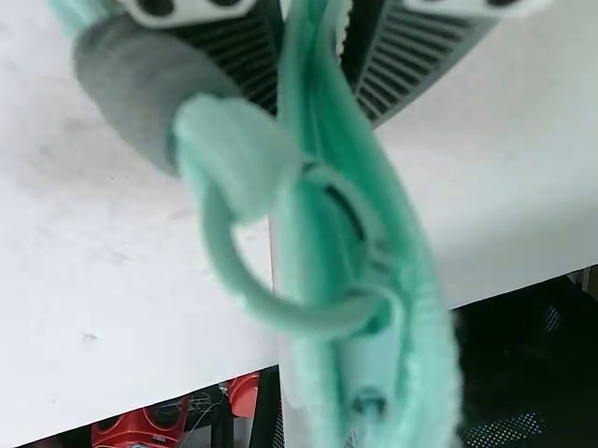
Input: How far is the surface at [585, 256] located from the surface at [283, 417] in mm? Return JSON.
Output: {"result_mm": 383}
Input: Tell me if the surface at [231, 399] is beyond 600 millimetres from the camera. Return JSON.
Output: {"result": true}
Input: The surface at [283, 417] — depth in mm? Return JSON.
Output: {"result_mm": 529}
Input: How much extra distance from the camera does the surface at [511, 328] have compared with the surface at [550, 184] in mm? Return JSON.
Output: {"result_mm": 169}
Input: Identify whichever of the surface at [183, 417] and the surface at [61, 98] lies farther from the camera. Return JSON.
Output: {"result": "surface at [183, 417]"}
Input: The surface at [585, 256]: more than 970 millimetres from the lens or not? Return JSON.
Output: {"result": false}
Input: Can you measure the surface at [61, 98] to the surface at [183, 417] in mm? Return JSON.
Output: {"result_mm": 1670}
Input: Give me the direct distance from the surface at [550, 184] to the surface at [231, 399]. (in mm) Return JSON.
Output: {"result_mm": 1277}
